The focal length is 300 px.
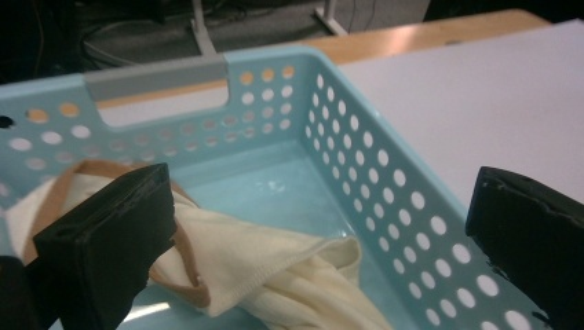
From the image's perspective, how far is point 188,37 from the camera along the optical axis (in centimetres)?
162.1

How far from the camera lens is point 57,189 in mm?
168

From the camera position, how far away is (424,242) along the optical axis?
152 mm

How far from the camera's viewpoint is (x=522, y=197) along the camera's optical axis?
0.226 ft

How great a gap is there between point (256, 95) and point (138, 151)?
92 millimetres

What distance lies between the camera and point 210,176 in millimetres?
232

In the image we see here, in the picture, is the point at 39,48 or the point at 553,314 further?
the point at 39,48

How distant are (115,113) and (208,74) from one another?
0.132 meters

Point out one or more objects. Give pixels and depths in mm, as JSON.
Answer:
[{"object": "basket wall", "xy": [372, 180], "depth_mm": 181}, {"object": "cloth", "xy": [276, 268], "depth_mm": 153}]

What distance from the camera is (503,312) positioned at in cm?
12.0

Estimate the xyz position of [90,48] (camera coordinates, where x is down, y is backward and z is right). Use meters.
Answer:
(-0.582, -1.476, -1.006)

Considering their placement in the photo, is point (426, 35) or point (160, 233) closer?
point (160, 233)

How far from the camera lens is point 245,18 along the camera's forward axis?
70.88 inches

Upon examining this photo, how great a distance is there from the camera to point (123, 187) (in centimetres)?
7.1

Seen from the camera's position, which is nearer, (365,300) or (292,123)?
(365,300)

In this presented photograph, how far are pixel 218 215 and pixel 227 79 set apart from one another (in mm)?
90

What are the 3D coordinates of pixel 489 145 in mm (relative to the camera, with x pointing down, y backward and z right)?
(-20, -284, 189)

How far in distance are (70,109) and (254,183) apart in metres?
0.124
